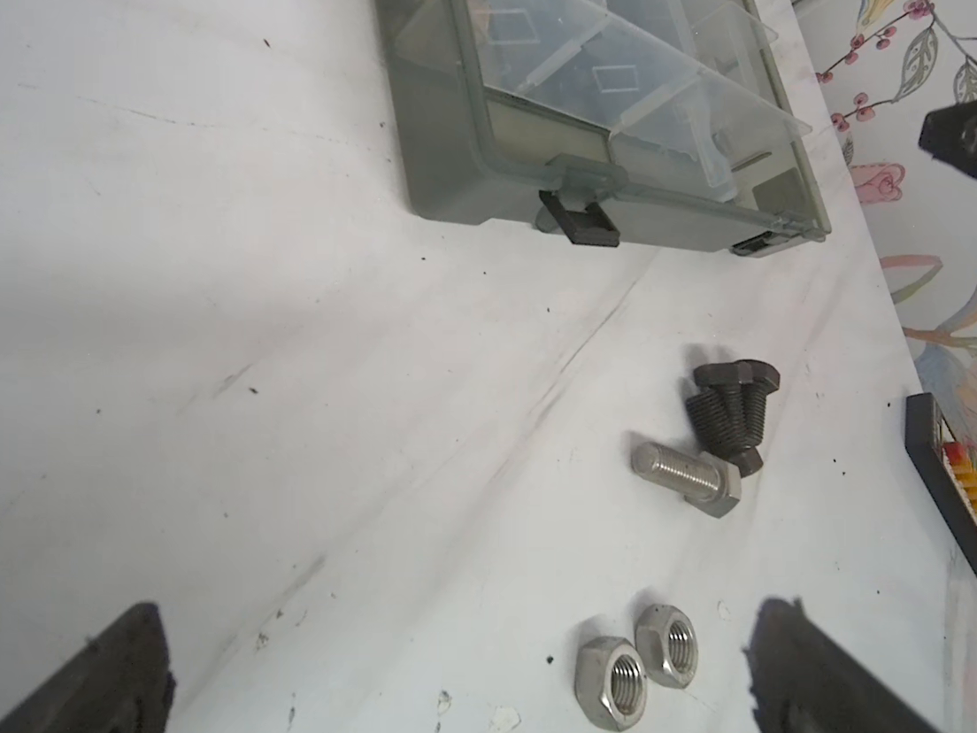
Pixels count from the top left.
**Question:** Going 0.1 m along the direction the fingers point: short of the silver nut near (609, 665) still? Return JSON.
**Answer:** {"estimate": false}

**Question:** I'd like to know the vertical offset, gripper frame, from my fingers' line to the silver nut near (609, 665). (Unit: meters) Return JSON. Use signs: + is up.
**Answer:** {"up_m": -0.105}

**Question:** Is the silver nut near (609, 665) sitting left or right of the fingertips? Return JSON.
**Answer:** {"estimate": "right"}

